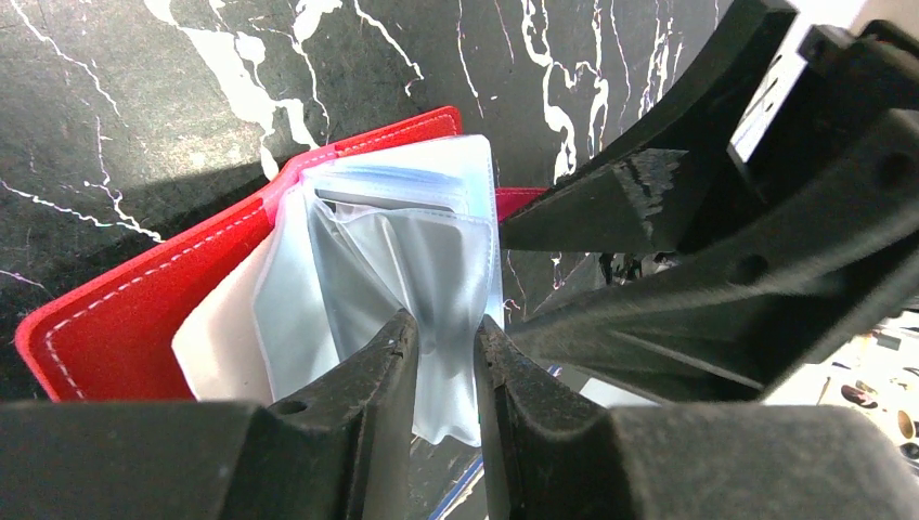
Query: Lateral offset direction of the red card holder seen at (93,340) relative to the TCP: left or right?
Result: left
